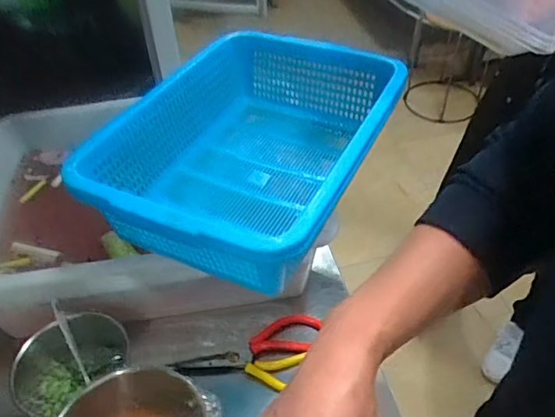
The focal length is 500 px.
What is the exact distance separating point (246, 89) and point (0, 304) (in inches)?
16.84

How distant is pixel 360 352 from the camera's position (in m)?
0.34

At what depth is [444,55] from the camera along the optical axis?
8.591 feet

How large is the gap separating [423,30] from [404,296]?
2586 millimetres

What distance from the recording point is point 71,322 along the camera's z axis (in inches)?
23.81

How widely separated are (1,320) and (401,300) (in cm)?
52.6

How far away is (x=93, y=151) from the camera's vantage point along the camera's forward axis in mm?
546

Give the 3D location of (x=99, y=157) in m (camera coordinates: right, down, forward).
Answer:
(-0.197, -0.056, 0.551)

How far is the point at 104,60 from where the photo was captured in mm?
794

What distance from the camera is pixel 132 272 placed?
0.60 metres

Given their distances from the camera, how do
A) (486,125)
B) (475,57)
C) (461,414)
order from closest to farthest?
(486,125), (461,414), (475,57)

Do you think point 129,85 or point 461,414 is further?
point 461,414

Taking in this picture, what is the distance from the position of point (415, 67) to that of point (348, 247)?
1.22 meters

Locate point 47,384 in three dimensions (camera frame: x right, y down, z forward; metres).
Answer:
(-0.277, 0.211, 0.599)

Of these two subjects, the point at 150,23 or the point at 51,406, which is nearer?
the point at 51,406

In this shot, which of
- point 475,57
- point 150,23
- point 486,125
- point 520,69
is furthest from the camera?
point 475,57

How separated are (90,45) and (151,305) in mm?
413

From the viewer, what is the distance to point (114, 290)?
24.54 inches

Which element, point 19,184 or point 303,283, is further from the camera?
point 19,184

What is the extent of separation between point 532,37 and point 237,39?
1.212 ft

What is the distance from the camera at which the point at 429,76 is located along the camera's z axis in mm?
2666

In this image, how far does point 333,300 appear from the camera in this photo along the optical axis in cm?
70.8

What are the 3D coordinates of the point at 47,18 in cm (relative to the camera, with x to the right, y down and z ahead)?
(-32.6, -26.8, 70.4)
